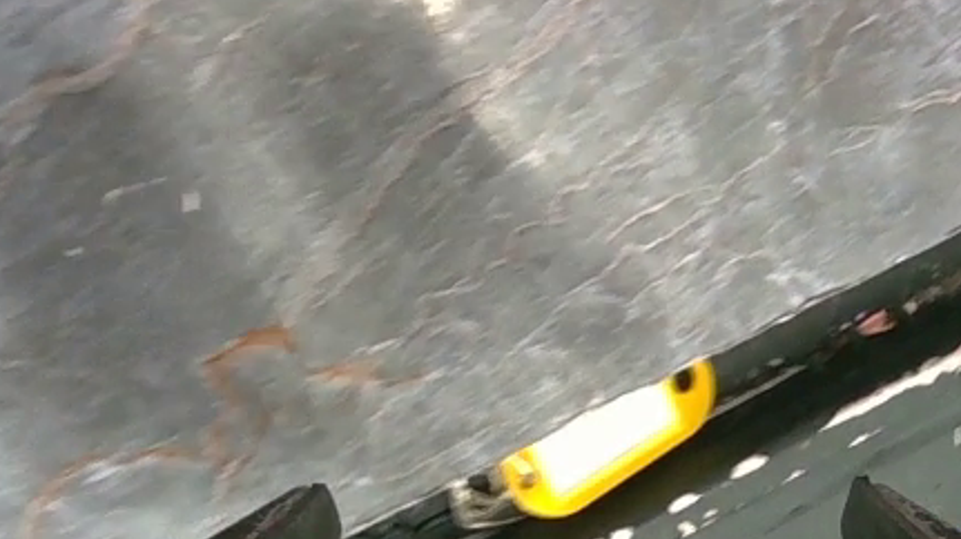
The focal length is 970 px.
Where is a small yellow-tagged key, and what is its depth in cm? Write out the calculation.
Pixel: (562, 473)
Edges: (513, 502), (715, 384)
Size in pixels = √((715 - 513)² + (502 - 384)²) = 234 px
Real size ≈ 4.7 cm
Depth = focal length · real size / size in pixels = 970 · 4.7 / 234 = 19.5 cm
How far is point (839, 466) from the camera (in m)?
0.21
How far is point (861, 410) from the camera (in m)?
0.20
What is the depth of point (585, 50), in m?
0.15
